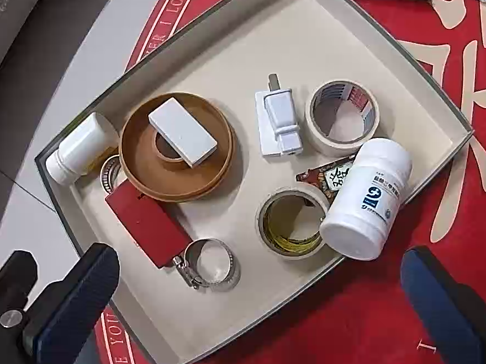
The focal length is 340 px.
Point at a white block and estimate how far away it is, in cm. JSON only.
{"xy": [183, 130], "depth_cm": 22.4}
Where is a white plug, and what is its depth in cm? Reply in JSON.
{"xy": [283, 119], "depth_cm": 22.2}
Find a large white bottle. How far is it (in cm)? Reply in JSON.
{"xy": [371, 208], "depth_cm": 17.3}
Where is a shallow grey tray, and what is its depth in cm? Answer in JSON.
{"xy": [310, 31], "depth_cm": 27.3}
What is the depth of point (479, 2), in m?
0.265
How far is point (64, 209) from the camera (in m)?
0.237
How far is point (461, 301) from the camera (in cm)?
7.3
